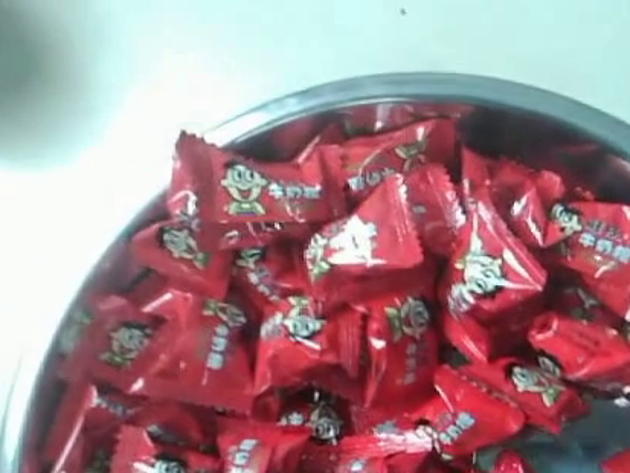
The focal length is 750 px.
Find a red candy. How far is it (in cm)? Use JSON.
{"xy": [618, 244], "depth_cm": 20.4}
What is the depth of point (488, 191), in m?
0.204
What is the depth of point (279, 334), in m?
0.219
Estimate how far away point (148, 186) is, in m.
0.231
